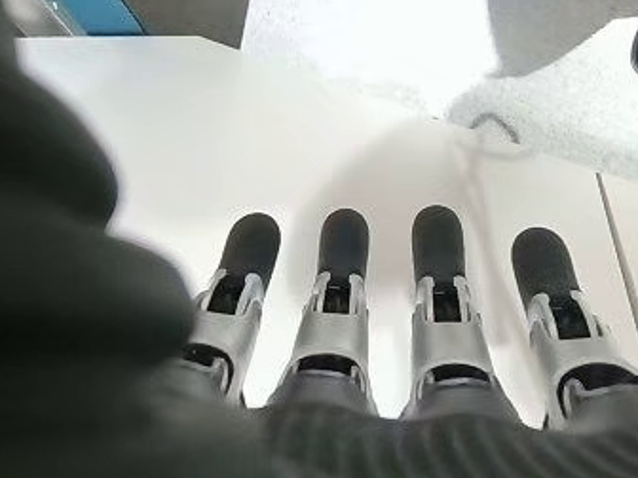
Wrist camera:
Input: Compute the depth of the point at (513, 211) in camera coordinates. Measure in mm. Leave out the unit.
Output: 330
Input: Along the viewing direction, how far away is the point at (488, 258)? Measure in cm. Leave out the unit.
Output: 26.4
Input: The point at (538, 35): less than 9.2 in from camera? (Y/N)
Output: N.
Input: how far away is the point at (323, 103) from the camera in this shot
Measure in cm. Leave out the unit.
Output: 44.0
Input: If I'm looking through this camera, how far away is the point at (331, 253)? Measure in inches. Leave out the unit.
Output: 5.0
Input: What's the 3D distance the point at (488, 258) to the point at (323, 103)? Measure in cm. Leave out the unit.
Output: 22.3
